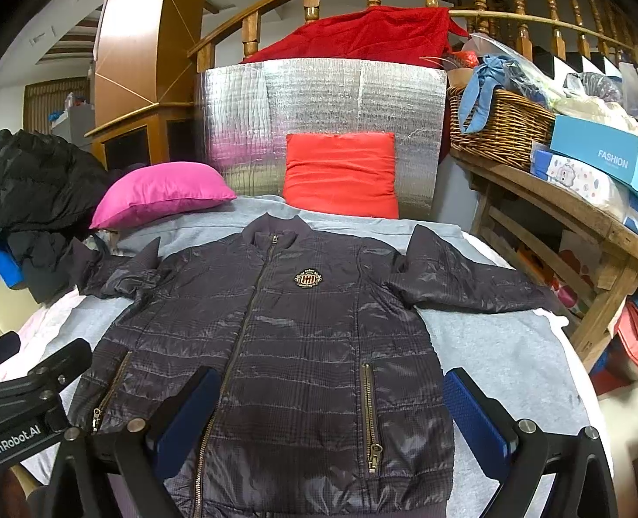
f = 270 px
| farther from lens, the point at (324, 304) or the wicker basket at (499, 125) | The wicker basket at (499, 125). |
| depth of the point at (257, 473) | 0.201 m. |
| the point at (145, 386) depth (from camera) | 0.290 m. |
| range to the point at (548, 193) | 0.404 m. |
| the wicker basket at (499, 125) to the point at (257, 473) dist | 0.887 m. |
| the point at (349, 485) distance to camera | 0.183 m. |
